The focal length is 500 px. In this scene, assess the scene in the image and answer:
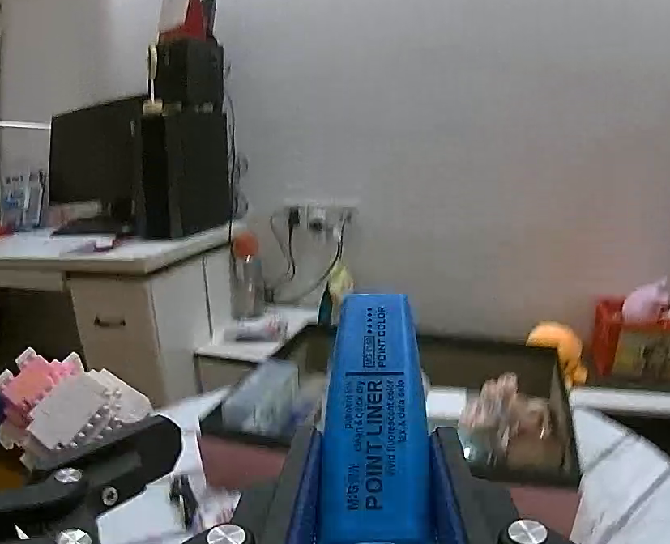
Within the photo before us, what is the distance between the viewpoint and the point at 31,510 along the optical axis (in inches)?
3.38

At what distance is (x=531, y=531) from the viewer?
0.068m

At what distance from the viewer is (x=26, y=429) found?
13.7cm

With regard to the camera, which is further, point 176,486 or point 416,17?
point 416,17

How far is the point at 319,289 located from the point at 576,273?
2.584 ft

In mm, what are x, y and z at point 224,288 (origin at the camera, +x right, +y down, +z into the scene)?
(-335, 47, 1496)

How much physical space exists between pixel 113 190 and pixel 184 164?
16.52 inches

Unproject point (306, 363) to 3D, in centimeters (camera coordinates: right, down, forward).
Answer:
(-3.2, 10.2, 55.7)

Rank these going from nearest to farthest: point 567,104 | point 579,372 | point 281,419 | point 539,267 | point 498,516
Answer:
point 498,516, point 281,419, point 579,372, point 567,104, point 539,267

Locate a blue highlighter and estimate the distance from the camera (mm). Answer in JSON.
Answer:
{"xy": [373, 476], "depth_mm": 96}

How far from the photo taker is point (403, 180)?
143.8 cm

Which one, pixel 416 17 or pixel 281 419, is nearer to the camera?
pixel 281 419

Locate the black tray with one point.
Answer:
[563, 401]

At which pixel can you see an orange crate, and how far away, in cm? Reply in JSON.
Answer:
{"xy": [658, 337], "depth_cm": 108.7}

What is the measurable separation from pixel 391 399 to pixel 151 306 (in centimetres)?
115.9

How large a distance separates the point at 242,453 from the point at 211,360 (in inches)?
40.23

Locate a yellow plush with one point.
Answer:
[556,342]

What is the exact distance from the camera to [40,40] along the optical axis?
1.807 metres

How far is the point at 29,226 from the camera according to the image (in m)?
1.922

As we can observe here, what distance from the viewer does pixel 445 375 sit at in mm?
514

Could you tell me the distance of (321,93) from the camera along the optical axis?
4.783 feet
